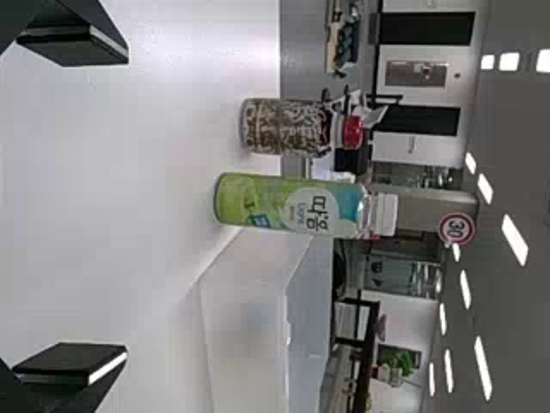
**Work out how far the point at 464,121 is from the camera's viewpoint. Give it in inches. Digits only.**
346.4

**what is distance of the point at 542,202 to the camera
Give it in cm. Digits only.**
438.5

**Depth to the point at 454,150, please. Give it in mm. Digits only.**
9046

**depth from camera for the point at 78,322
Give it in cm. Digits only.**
23.7

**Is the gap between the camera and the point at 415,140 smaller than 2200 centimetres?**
yep

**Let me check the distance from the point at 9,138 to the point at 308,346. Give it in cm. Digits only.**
61.0

